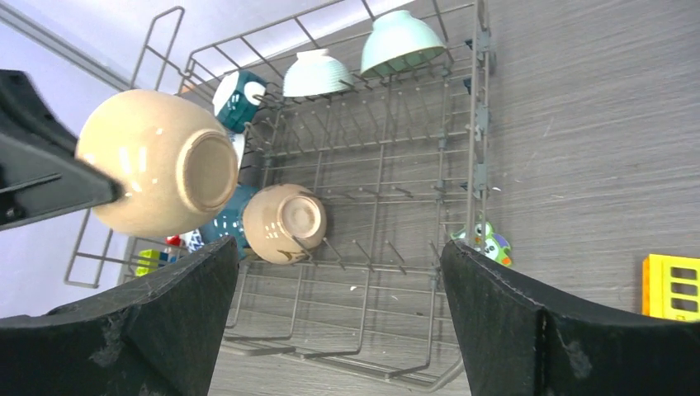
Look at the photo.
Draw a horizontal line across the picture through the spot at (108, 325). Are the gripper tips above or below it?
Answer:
The gripper tips appear above the spot at (108, 325) in the picture.
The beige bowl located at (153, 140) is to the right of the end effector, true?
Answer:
No
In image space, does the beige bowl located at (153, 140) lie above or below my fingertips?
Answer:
In the image, the beige bowl located at (153, 140) is above the fingertips.
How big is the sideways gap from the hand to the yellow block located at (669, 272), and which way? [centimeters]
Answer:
30.4 cm right, approximately.
